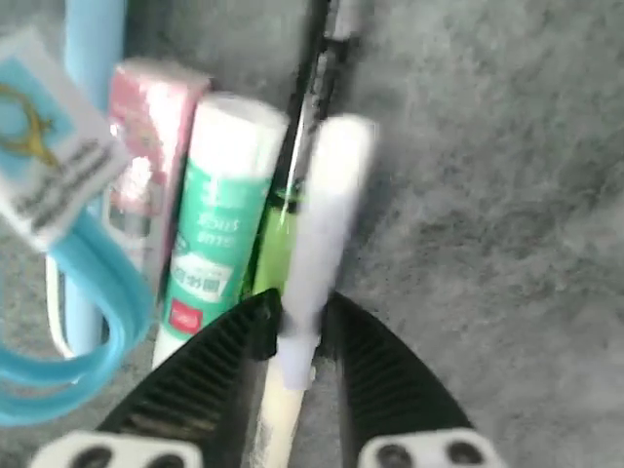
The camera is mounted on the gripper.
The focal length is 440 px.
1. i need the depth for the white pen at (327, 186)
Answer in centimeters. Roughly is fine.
About 10 centimeters from the camera.
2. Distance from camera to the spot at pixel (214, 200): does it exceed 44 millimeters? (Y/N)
Y
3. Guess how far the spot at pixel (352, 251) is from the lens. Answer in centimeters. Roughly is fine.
It's roughly 12 centimeters from the lens.
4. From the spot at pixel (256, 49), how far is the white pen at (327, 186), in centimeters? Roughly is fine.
~4 centimeters
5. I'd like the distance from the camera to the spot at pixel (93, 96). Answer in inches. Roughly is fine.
I'd say 4 inches.
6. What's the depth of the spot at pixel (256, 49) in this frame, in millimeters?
Maybe 100 millimeters.
